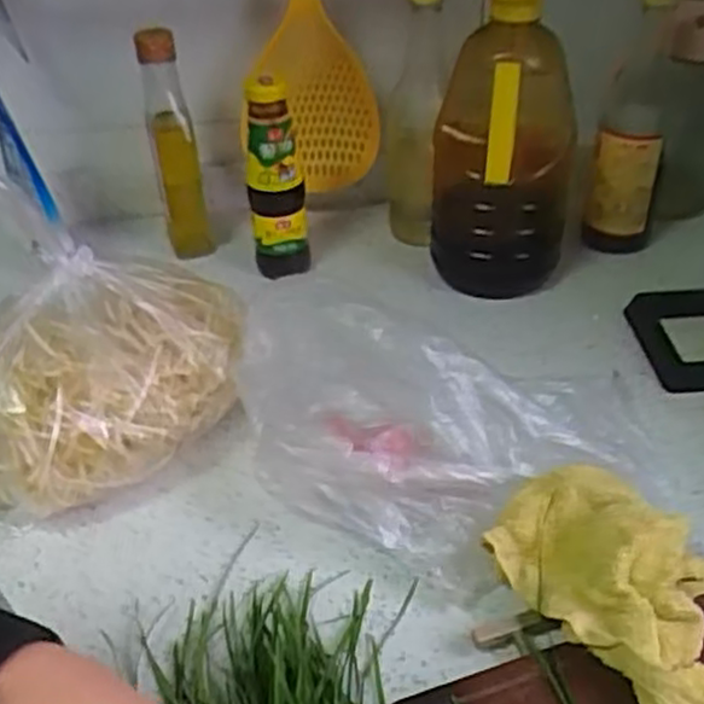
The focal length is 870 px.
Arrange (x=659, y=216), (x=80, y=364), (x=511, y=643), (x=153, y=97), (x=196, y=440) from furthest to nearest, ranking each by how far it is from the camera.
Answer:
(x=659, y=216), (x=153, y=97), (x=196, y=440), (x=80, y=364), (x=511, y=643)

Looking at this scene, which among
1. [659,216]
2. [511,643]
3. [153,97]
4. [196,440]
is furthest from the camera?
[659,216]

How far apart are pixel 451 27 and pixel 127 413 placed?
51.8 cm

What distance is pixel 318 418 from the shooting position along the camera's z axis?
56.9 centimetres

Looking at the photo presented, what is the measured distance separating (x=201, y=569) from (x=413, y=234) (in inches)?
19.56

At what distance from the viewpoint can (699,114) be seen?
0.945 meters

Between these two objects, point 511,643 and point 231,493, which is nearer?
point 511,643

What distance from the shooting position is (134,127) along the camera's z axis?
867 mm

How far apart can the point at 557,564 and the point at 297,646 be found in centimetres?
16.7

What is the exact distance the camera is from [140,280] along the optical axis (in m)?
0.636

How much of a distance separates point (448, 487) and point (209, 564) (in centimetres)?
16.8

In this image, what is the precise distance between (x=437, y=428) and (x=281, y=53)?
0.503 meters

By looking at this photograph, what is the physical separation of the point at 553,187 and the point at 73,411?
47.1 cm

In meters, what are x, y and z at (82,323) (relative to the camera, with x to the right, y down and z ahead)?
(-0.187, -0.020, 0.606)

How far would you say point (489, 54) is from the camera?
76.8cm

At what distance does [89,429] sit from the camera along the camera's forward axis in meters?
0.566

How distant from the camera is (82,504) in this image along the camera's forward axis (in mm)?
611

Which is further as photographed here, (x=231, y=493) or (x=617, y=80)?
(x=617, y=80)

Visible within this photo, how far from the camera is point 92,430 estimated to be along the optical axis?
56.6 centimetres

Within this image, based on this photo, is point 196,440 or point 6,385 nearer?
point 6,385

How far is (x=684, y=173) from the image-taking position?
0.974 metres

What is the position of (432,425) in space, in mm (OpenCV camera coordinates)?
(52, 48, 559)

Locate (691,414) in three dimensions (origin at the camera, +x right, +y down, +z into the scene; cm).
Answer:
(27.9, 5.2, 71.0)
